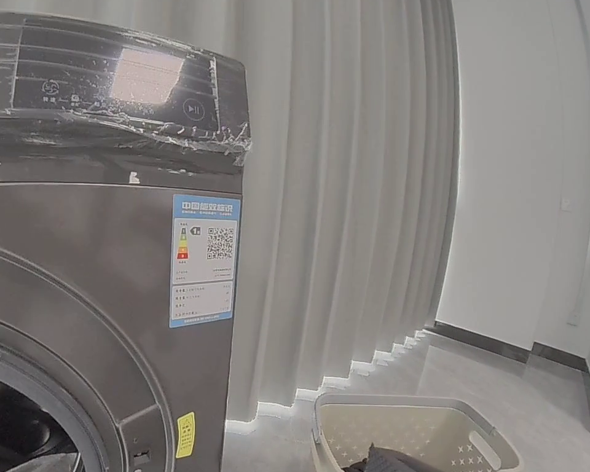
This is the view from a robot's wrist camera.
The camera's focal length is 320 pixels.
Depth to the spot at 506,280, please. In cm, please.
~207.2 centimeters

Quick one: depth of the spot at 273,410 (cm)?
~108.5 centimeters

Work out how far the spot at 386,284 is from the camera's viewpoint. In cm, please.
~155.0 centimeters

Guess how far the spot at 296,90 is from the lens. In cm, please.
~99.1 centimeters

